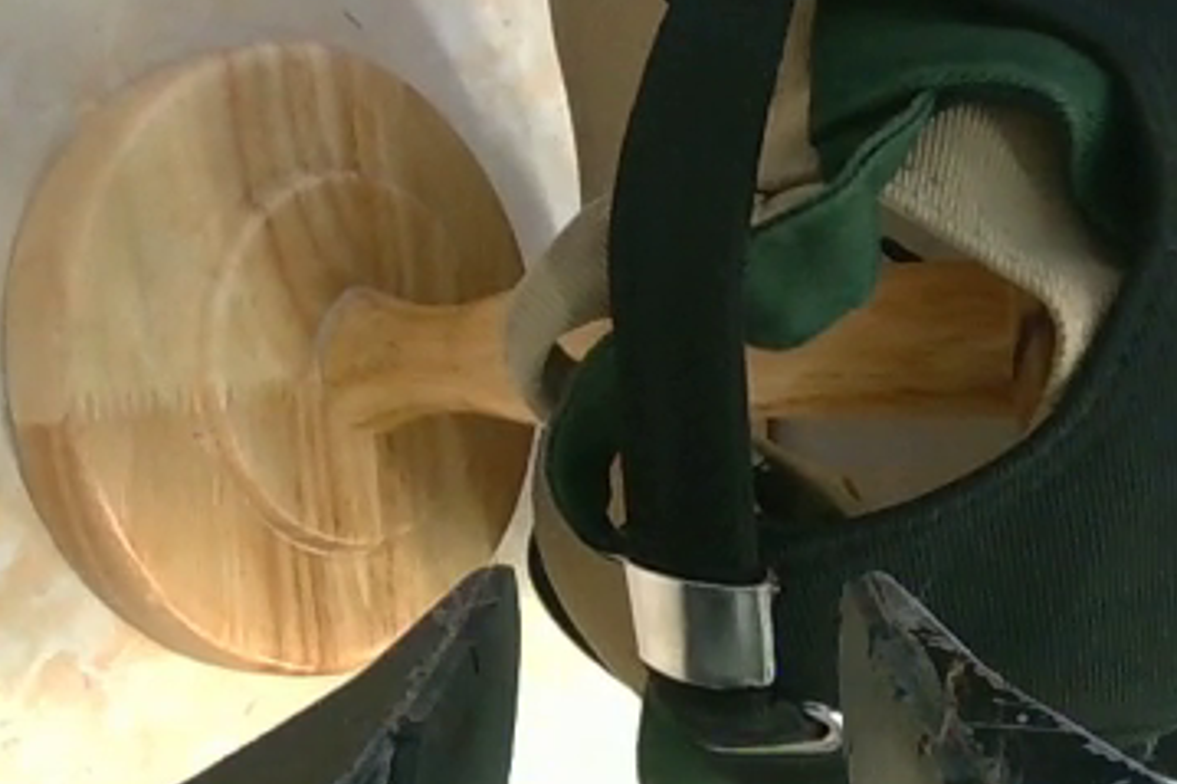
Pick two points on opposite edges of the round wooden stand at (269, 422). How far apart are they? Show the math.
Real size ≈ 14.4 cm
Endpoints: (240, 49), (290, 673)
Size in the image = √((290 - 240)² + (673 - 49)²) = 626 px
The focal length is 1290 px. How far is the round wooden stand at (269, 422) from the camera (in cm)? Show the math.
Distance from the camera = focal length × real size / size in the image = 1290 × 14.4 / 626 = 29.7 cm
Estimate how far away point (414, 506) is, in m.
0.328
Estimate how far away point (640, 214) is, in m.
0.163
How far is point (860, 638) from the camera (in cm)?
13.6
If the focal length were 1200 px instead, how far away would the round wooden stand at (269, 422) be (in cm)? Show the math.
Distance from the camera = focal length × real size / size in the image = 1200 × 14.4 / 626 = 27.6 cm
